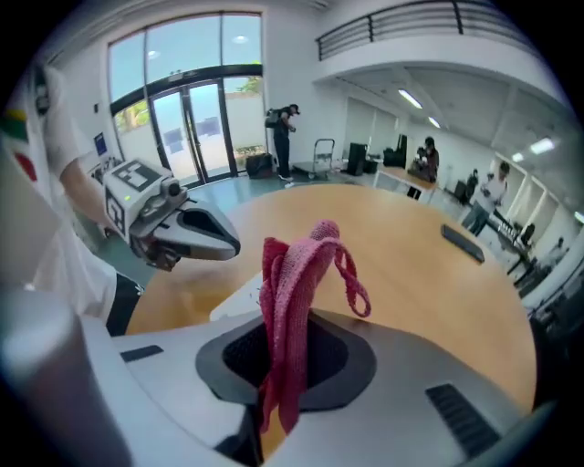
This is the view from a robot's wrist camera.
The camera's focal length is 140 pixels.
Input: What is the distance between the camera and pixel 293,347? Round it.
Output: About 0.08 m from the camera.
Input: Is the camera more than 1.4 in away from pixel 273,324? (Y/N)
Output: Y
